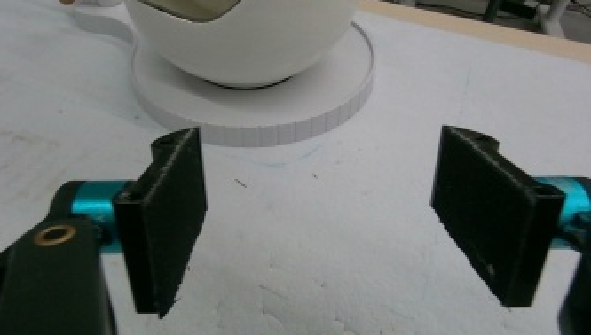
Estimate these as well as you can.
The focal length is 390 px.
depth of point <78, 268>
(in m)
about 0.062m
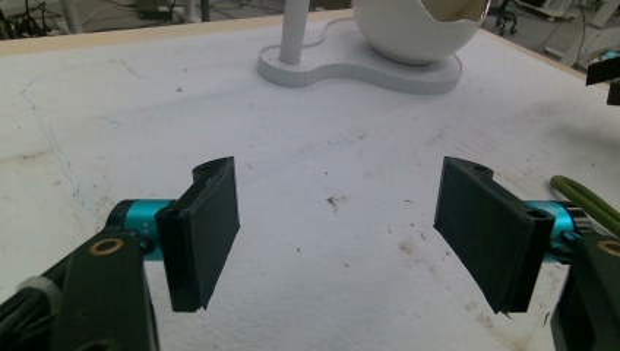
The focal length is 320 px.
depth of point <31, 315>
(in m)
about 0.058m
